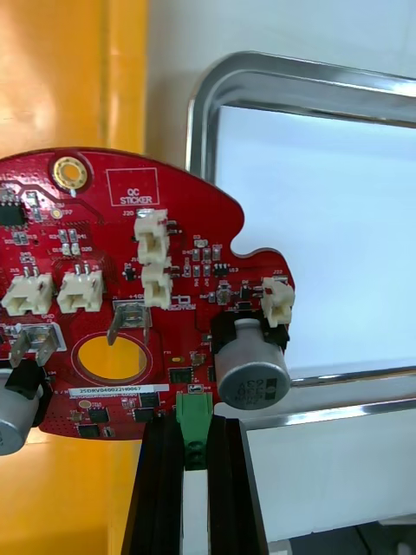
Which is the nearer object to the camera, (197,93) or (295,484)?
(197,93)

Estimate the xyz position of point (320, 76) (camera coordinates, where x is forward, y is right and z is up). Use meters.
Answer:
(0.208, 0.074, 0.119)

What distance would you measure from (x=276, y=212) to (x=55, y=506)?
0.957 ft

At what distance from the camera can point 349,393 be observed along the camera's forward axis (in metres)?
0.290

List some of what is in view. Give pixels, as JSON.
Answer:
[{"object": "red circuit board", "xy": [130, 285]}]

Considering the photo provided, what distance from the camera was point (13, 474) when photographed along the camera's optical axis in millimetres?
257

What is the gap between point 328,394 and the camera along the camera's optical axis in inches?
11.31

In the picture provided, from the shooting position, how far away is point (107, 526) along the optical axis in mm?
289

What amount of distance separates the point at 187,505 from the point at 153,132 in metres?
0.316

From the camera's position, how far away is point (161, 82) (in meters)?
0.217

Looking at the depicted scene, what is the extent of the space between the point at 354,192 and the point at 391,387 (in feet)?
0.581

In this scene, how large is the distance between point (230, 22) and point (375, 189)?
16.2 centimetres

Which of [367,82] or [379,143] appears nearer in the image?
[367,82]

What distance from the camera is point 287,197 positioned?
0.253 metres

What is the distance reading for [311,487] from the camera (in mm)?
338

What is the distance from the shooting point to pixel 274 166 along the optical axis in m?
0.244

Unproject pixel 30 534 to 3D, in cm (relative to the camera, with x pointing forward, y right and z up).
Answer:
(27.3, -13.7, -21.5)

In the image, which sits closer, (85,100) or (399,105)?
(85,100)
